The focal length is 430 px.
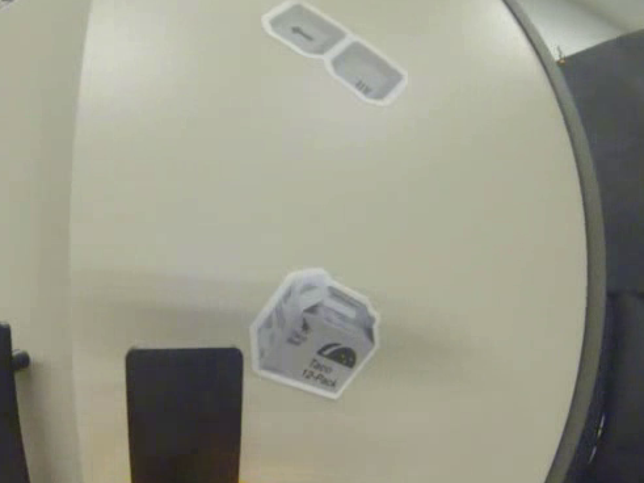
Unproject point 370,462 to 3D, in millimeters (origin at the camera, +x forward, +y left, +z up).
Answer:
(173, -29, -108)

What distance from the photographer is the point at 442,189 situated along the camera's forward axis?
0.190 m

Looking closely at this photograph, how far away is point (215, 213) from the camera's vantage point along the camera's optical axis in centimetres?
16.3

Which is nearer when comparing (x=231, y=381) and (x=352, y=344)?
(x=231, y=381)

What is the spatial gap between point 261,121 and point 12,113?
0.124 meters

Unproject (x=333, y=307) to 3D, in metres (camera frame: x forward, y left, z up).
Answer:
(0.172, -0.005, -0.029)

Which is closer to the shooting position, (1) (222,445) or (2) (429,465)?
(1) (222,445)

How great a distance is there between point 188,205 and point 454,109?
0.442ft

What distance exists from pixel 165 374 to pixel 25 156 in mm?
146

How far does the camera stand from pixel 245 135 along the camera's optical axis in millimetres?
169

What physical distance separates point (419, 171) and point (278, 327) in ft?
0.321

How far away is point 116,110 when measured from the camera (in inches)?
6.18

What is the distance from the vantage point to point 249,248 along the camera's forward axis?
165mm

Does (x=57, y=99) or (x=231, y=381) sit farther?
(x=57, y=99)

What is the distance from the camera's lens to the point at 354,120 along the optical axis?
0.181 m

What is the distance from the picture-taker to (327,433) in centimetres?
16.8

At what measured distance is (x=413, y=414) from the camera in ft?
0.590

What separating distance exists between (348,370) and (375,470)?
0.191ft

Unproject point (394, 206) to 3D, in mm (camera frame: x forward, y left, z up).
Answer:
(183, -31, 18)

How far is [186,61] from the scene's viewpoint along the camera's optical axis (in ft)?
0.546

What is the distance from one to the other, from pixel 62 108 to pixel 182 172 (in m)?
0.081
